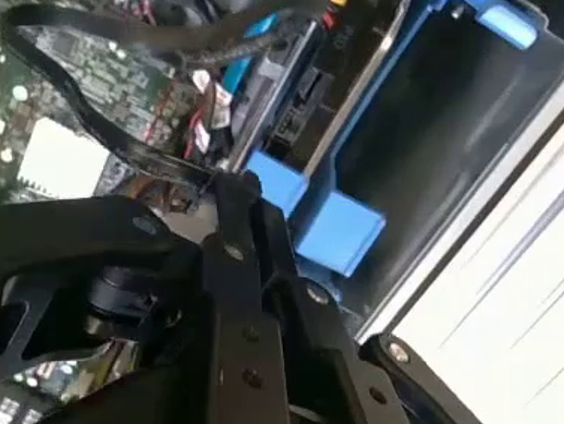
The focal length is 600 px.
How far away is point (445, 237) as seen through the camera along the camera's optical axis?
0.20 metres

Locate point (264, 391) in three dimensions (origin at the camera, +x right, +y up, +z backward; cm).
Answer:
(-0.3, -2.5, -8.2)

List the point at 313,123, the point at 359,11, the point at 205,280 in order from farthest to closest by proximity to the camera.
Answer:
the point at 313,123
the point at 359,11
the point at 205,280

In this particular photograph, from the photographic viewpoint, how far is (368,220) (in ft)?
0.67

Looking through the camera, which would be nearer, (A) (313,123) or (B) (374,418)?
(B) (374,418)

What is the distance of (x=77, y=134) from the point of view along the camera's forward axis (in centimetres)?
33.5

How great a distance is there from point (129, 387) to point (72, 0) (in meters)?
0.28

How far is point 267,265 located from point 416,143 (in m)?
0.16

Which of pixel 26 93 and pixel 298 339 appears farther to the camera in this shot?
pixel 26 93

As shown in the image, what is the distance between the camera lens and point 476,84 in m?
0.24

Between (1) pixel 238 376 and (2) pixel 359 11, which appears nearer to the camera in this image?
(1) pixel 238 376

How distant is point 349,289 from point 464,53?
0.12m

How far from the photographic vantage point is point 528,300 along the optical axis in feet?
1.28

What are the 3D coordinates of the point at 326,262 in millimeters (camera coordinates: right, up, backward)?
(15, -18, -211)

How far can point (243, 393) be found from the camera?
0.08 meters

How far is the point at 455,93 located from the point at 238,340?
0.20 m

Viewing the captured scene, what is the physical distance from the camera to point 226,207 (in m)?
0.14

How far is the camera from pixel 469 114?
0.23 meters

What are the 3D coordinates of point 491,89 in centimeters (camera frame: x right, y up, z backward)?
(7.4, 4.4, -22.2)

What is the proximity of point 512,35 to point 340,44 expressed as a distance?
47 mm

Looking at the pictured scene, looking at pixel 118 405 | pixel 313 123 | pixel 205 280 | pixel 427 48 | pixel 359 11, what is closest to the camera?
pixel 118 405

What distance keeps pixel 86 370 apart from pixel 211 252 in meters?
0.34

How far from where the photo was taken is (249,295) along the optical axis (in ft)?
0.34
